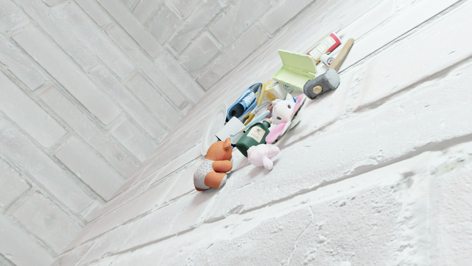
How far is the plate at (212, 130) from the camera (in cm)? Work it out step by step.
Opposite edges: (225, 102), (202, 154)
Actual size: about 24.1 cm
Size in pixels = sqrt((225 - 202)^2 + (154 - 102)^2) = 57 px
Focal length: about 340 px
Distance from the camera = focal length * actual size / size in pixels = 340 * 24.1 / 57 = 143.8 cm
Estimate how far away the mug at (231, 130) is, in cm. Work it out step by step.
Opposite edges: (235, 116), (220, 140)
Actual size: about 10.0 cm
Size in pixels = sqrt((235 - 220)^2 + (140 - 116)^2) = 28 px
Distance from the camera = focal length * actual size / size in pixels = 340 * 10.0 / 28 = 121.4 cm
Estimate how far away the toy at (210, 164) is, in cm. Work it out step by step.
Opposite edges: (229, 137), (199, 191)
Actual size: about 19.4 cm
Size in pixels = sqrt((229 - 199)^2 + (191 - 137)^2) = 62 px
Distance from the camera = focal length * actual size / size in pixels = 340 * 19.4 / 62 = 106.4 cm
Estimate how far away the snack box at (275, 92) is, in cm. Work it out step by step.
Opposite edges: (257, 99), (294, 88)
Actual size: about 15.0 cm
Size in pixels = sqrt((294 - 257)^2 + (99 - 88)^2) = 39 px
Distance from the camera = focal length * actual size / size in pixels = 340 * 15.0 / 39 = 130.8 cm
